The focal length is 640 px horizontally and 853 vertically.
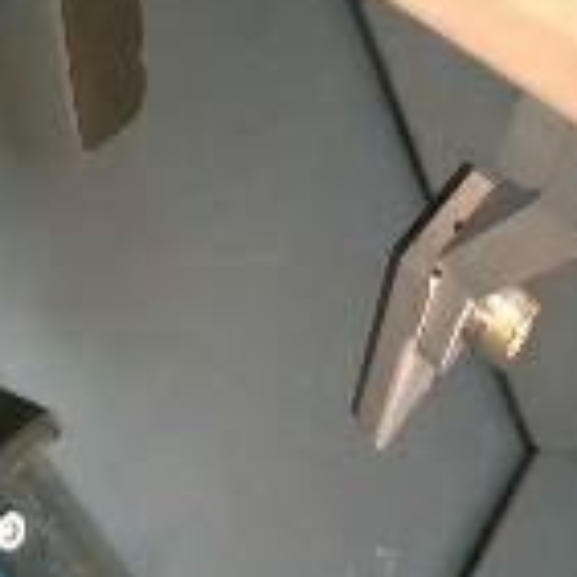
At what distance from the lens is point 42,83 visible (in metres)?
0.23

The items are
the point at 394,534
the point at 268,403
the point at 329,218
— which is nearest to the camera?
the point at 268,403

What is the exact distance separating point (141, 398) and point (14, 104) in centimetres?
9.5

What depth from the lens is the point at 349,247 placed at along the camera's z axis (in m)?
0.31

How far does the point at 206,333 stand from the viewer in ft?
0.87

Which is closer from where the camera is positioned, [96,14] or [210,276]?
[96,14]

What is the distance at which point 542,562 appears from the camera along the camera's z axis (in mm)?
355

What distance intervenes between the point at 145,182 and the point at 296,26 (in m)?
0.09

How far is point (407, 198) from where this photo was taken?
33.6cm

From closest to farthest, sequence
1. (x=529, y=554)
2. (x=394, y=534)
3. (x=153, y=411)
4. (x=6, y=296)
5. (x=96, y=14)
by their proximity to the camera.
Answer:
(x=96, y=14)
(x=6, y=296)
(x=153, y=411)
(x=394, y=534)
(x=529, y=554)

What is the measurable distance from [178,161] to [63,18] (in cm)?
11.5

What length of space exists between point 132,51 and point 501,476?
300 mm

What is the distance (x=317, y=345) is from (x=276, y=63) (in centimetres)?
9.7

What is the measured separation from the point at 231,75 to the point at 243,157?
26 millimetres

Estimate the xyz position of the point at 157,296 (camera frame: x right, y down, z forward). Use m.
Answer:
(-0.052, 0.002, 0.252)

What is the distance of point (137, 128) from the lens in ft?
0.82

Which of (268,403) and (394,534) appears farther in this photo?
(394,534)

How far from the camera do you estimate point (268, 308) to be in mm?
284

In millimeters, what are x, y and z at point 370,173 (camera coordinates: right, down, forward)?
(39, -41, 323)

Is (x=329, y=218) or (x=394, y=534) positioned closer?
(x=329, y=218)

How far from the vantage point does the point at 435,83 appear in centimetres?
31.9

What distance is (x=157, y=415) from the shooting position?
0.824ft

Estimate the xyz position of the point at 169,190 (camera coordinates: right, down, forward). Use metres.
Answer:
(-0.048, -0.030, 0.257)
